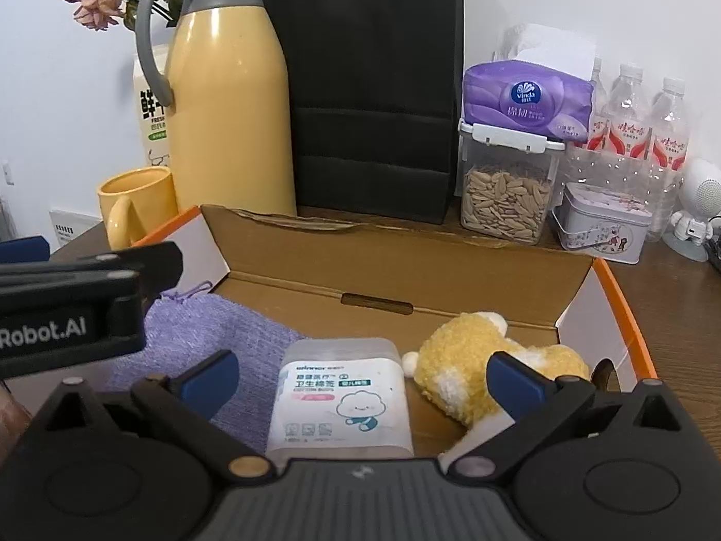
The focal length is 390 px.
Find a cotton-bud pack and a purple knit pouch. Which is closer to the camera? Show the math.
Cotton-bud pack: at (340, 400), depth ≈ 16.4 cm
Purple knit pouch: at (208, 335), depth ≈ 20.6 cm
Compare the depths: 16.4 < 20.6
Answer: cotton-bud pack
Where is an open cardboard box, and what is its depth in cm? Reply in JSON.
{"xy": [466, 273], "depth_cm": 27.5}
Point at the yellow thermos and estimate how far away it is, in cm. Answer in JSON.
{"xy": [229, 97], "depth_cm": 32.2}
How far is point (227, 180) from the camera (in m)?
0.362
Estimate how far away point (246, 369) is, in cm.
20.4
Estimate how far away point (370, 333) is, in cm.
28.0
